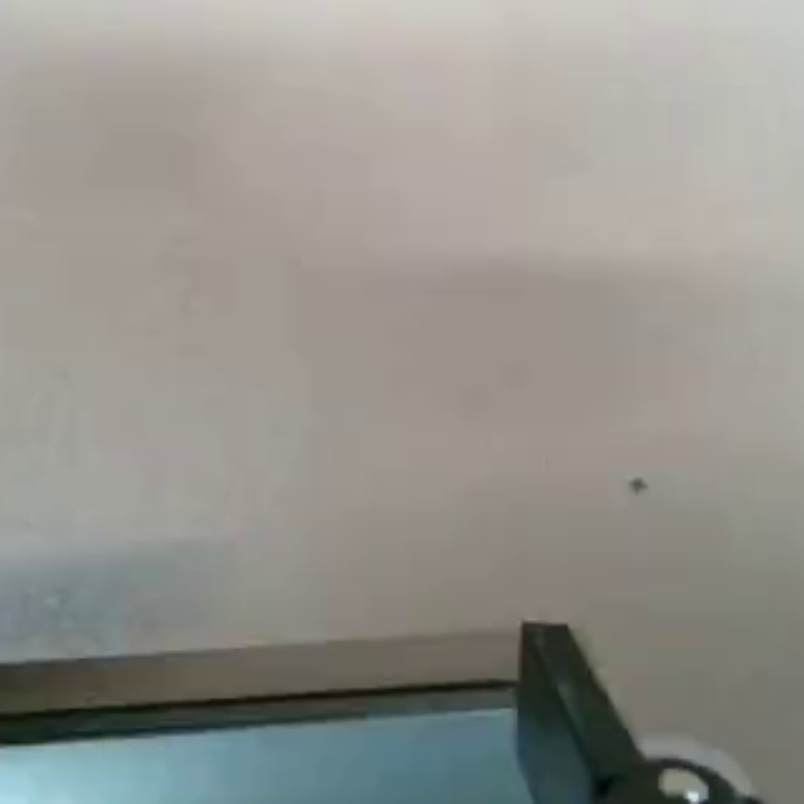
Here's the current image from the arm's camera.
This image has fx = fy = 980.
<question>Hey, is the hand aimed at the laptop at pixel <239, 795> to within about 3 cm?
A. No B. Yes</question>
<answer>A</answer>
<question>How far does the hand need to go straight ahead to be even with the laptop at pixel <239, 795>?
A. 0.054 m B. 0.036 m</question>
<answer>A</answer>
